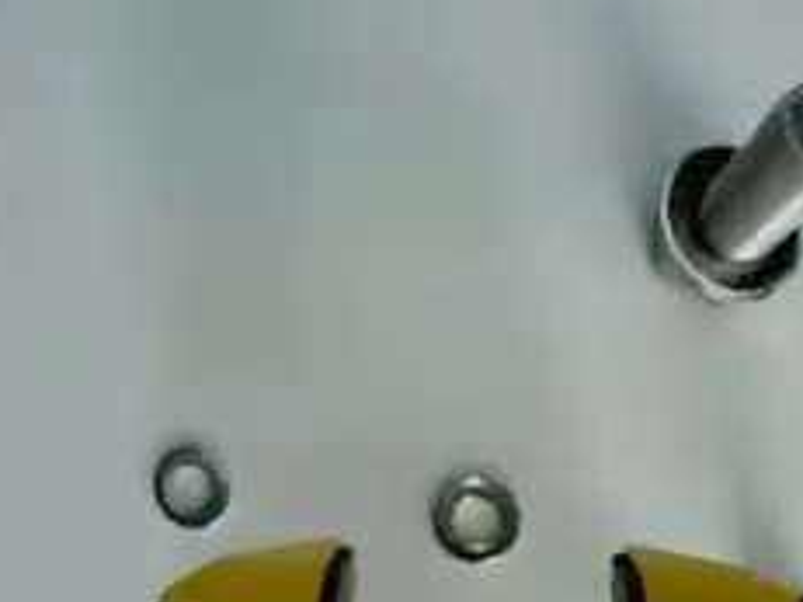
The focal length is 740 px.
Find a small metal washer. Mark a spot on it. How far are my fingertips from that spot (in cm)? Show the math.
Where the fingertips would meet: at (473, 573), depth: about 12.5 cm
Small metal washer: at (467, 488), depth: about 15.8 cm
Ahead = object depth - fingertip depth = 15.8 - 12.5 = 3.3 cm
Right of the fingertips: about -0.1 cm
Down from the fingertips: about -0.5 cm
Distance = sqrt(ahead^2 + right^2 + down^2) = sqrt(3.3^2 + (-0.1)^2 + (-0.5)^2) = 3.3 cm
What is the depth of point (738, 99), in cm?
18.8
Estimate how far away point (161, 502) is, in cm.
15.7
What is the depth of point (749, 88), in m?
0.189
